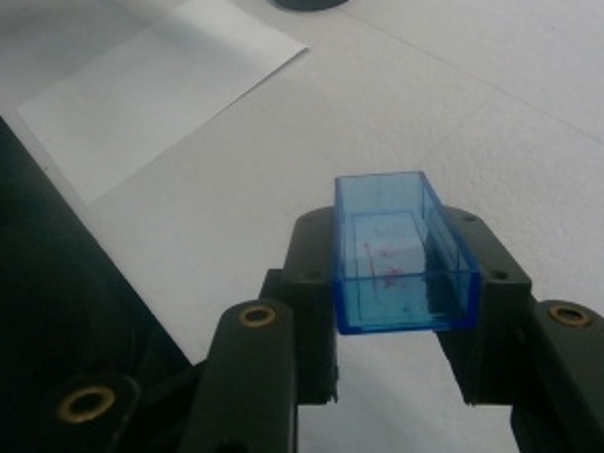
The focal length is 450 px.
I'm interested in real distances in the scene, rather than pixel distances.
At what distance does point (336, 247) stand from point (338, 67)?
0.641ft

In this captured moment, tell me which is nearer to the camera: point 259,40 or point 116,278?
point 116,278

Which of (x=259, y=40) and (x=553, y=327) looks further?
(x=259, y=40)

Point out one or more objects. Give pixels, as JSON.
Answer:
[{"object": "clear blue cap", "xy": [402, 253]}]

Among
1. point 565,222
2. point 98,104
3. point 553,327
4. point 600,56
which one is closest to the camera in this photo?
point 553,327

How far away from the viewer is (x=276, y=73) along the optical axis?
266mm

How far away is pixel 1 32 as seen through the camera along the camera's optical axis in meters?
0.344

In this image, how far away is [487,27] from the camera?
0.832 feet

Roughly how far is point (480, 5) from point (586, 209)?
0.506 feet

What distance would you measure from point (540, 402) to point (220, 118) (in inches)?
8.86

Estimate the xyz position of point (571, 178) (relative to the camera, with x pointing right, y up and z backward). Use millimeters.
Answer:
(122, 22, -192)

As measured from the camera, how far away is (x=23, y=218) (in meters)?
0.274

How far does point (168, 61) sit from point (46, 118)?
3.15 inches

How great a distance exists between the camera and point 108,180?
247mm

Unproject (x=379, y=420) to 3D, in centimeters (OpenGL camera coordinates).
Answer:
(2.8, -6.9, -15.9)

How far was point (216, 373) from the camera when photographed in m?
0.060

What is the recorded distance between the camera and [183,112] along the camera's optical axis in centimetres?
26.3

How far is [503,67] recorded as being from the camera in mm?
235
